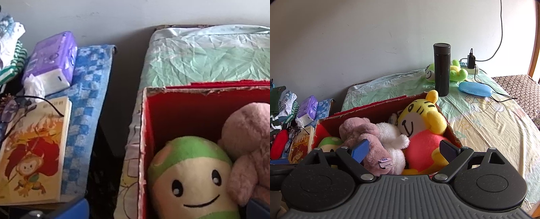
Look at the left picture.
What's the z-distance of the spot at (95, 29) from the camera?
Approximately 0.664 m.
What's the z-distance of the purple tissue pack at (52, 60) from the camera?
Approximately 0.487 m.
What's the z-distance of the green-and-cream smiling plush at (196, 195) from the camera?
Approximately 0.170 m.
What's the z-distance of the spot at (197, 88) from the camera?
Approximately 0.248 m.
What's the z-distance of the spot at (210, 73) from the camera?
Approximately 0.457 m.
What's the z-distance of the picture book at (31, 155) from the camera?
Approximately 0.388 m.
